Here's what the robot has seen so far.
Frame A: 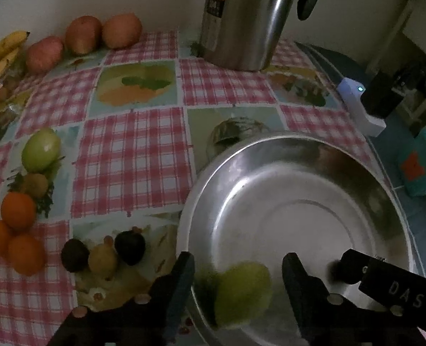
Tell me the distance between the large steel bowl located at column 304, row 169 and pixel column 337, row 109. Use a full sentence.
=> The Euclidean distance from the large steel bowl located at column 304, row 169 to pixel column 337, row 109 measures 157 millimeters.
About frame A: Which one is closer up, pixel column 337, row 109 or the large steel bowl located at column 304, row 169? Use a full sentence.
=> Between the large steel bowl located at column 304, row 169 and pixel column 337, row 109, the nearer to the camera turns out to be the large steel bowl located at column 304, row 169.
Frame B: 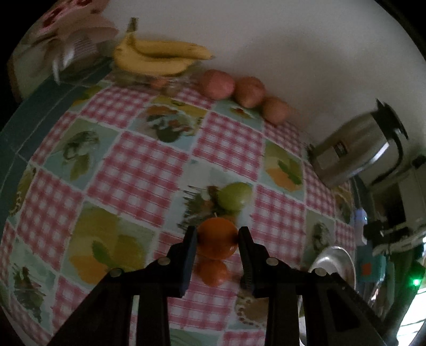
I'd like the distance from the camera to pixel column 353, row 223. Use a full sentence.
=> In this image, the depth of pixel column 353, row 223 is roughly 355 millimeters.
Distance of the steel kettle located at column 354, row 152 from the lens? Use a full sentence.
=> Looking through the camera, the steel kettle located at column 354, row 152 is about 260 millimeters away.
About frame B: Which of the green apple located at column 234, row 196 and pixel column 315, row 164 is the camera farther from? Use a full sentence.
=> Seen from the camera, of the green apple located at column 234, row 196 and pixel column 315, row 164 the further one is pixel column 315, row 164.
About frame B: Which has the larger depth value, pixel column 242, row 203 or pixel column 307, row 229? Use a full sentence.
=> Depth comparison of pixel column 242, row 203 and pixel column 307, row 229: the farther is pixel column 307, row 229.
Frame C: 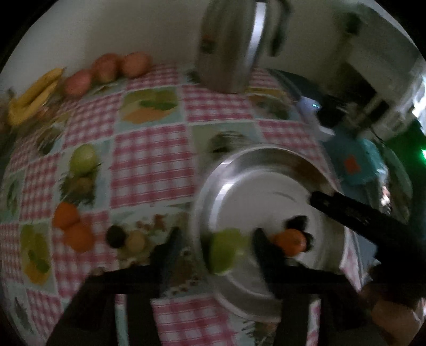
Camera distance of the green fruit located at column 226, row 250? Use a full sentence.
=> Measured from the camera, the green fruit located at column 226, row 250 is 154 millimeters away.
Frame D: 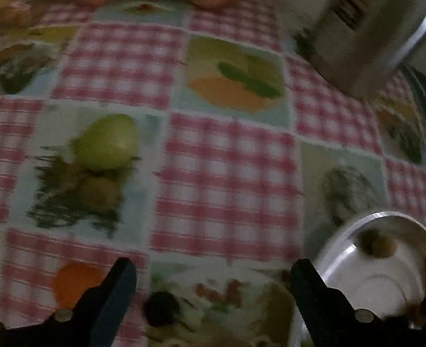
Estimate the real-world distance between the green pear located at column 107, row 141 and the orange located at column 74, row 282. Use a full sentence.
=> distance from the green pear located at column 107, row 141 to the orange located at column 74, row 282 is roughly 99 millimeters
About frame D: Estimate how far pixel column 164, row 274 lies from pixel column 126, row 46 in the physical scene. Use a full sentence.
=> The straight-line distance between pixel column 126, row 46 and pixel column 164, row 274 is 234 millimeters.
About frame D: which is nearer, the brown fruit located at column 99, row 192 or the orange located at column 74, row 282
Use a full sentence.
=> Comparing how far the brown fruit located at column 99, row 192 and the orange located at column 74, row 282 are from the camera, the nearer is the orange.
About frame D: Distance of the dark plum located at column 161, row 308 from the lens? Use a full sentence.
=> The distance between the lens and the dark plum located at column 161, row 308 is 158 millimeters.
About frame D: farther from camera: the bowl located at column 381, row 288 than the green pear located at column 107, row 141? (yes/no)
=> Yes.
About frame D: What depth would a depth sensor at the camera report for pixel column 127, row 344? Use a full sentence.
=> Pixel column 127, row 344 sits 157 millimeters from the camera.
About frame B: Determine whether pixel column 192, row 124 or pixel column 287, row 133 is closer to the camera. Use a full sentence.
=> Of pixel column 192, row 124 and pixel column 287, row 133, nearest the camera position is pixel column 192, row 124.
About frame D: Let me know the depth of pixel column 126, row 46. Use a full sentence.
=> Pixel column 126, row 46 lies at roughly 260 millimeters from the camera.
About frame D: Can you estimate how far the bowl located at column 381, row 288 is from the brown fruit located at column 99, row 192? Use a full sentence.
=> The distance from the brown fruit located at column 99, row 192 to the bowl located at column 381, row 288 is 269 millimeters.
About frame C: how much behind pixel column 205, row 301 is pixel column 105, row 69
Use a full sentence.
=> Relative to the camera, pixel column 105, row 69 is deeper than pixel column 205, row 301 by 77 millimeters.
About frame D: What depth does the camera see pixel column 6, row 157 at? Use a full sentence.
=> Seen from the camera, pixel column 6, row 157 lies at a depth of 189 millimeters.
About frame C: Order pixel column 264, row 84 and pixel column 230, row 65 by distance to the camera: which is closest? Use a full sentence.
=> Looking at pixel column 264, row 84 and pixel column 230, row 65, what sits nearer the lens is pixel column 230, row 65.
